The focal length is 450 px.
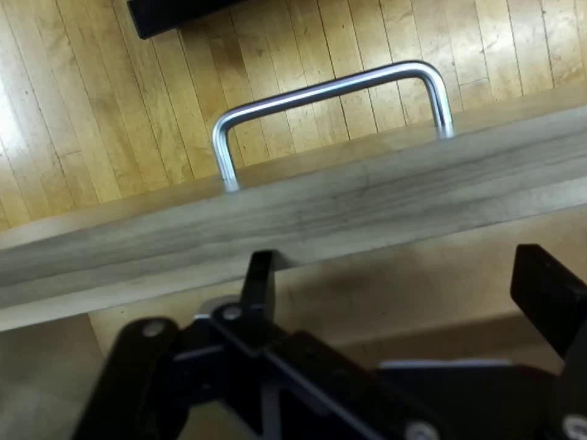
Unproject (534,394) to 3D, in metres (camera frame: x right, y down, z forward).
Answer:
(0.047, 0.034, 0.086)

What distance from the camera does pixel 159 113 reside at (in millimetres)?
969

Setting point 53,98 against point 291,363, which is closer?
point 291,363

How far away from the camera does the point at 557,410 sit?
7.2 centimetres

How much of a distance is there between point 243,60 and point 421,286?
2.501 ft

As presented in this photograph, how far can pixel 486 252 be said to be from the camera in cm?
24.3

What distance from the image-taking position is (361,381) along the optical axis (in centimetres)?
8.3

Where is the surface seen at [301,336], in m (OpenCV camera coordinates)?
(0.002, 0.026, 0.098)

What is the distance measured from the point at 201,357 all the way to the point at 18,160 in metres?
1.14

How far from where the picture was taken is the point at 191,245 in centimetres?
15.8

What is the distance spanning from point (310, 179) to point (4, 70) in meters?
1.14

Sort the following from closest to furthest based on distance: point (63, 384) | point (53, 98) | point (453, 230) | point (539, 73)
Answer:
point (453, 230), point (63, 384), point (539, 73), point (53, 98)

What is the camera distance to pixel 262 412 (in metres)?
0.10

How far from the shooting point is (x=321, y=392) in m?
0.08

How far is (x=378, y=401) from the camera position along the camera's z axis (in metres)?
0.08

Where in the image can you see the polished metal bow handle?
[324,92]

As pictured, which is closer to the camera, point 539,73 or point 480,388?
point 480,388

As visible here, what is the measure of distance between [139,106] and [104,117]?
8.7 centimetres
